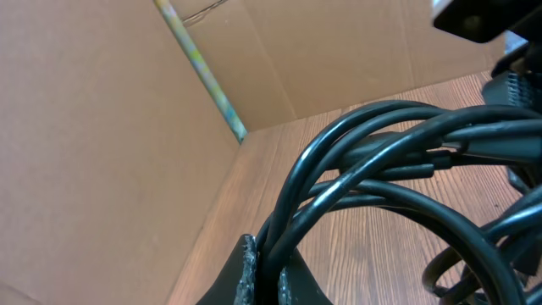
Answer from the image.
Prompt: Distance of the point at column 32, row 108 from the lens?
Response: It's about 0.478 m away.

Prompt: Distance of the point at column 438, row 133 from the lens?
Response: It's about 0.076 m away.

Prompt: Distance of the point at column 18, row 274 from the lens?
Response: It's about 0.422 m away.

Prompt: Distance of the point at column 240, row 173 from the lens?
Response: It's about 0.893 m away.

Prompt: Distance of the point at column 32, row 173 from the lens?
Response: It's about 0.461 m away.

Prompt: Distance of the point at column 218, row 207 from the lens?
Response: It's about 0.804 m away.

